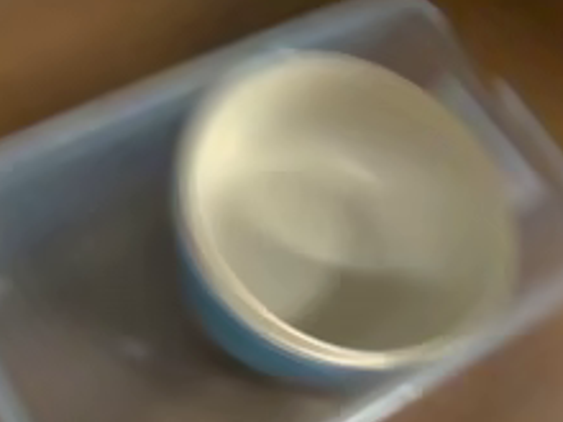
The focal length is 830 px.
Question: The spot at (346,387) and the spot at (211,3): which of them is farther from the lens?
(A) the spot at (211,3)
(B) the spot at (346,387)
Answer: A

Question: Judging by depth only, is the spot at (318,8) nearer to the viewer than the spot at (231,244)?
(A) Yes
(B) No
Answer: B

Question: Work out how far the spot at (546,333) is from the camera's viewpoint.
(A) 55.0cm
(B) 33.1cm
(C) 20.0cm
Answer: A

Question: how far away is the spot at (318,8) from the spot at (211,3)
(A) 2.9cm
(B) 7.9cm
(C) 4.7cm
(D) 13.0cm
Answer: B

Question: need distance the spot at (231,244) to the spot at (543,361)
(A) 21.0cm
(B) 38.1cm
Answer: A

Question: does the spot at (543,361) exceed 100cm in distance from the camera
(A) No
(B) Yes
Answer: A

